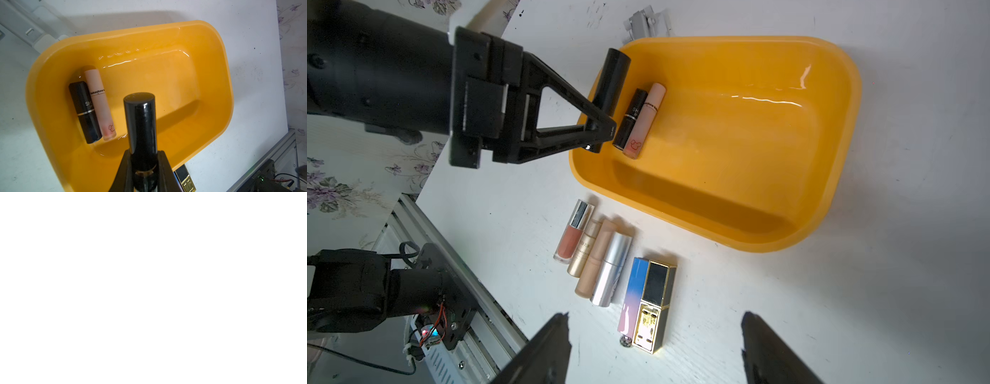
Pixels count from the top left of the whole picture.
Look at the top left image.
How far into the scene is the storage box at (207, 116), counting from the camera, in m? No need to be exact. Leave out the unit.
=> 0.21
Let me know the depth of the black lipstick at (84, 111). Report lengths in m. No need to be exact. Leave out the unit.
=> 0.14
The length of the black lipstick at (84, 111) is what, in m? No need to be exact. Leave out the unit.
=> 0.08
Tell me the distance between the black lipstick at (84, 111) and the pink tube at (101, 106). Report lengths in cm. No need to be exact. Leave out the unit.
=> 2
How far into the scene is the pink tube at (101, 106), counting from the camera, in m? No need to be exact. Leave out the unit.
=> 0.14
